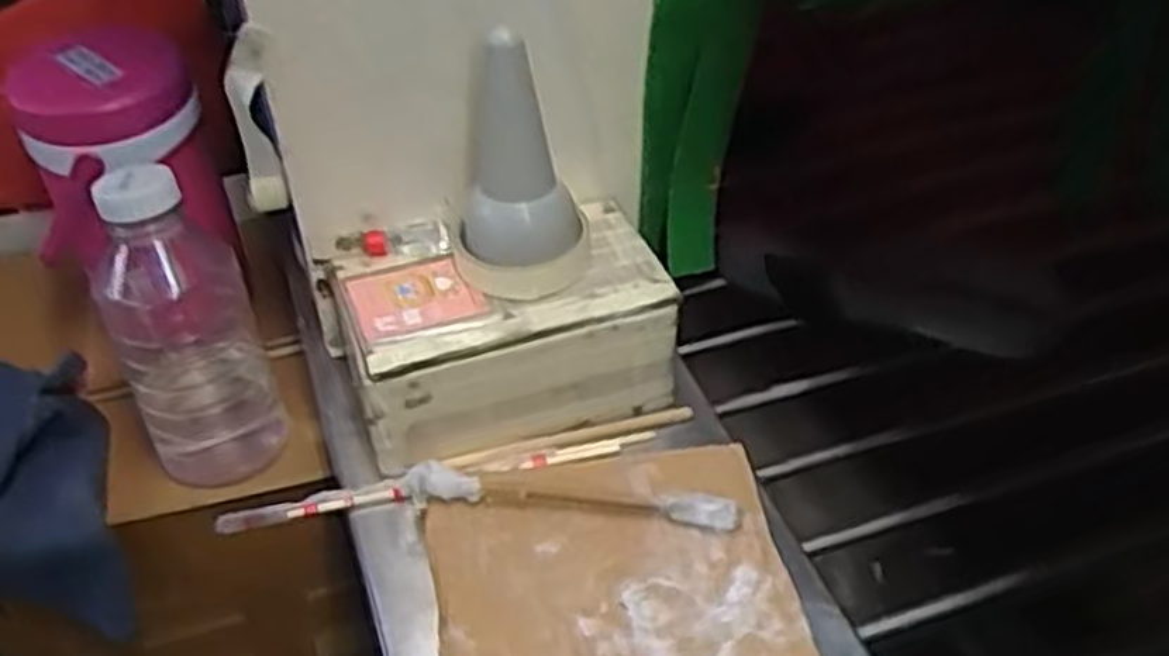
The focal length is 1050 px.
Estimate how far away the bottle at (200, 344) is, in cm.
70.5
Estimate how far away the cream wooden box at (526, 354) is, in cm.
66.4
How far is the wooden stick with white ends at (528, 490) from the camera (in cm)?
59.9
